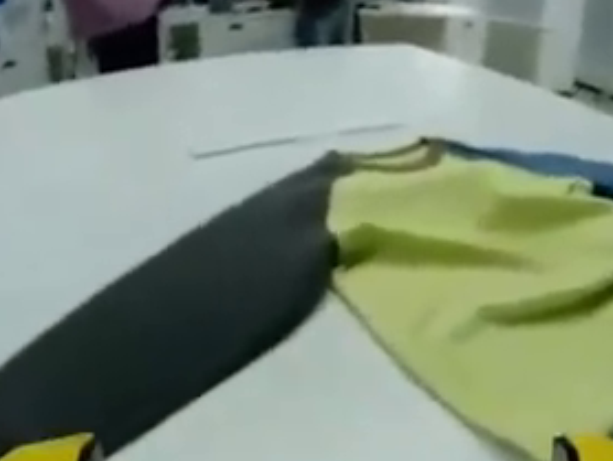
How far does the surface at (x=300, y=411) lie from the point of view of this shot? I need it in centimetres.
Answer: 21.6 cm
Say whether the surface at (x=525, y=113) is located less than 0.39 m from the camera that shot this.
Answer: no
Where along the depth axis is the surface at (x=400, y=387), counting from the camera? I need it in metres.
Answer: 0.228 m
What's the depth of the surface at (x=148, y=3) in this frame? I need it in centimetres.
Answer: 153.5 cm
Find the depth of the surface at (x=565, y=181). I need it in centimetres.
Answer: 40.7 cm
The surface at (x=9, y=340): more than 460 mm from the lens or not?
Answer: no
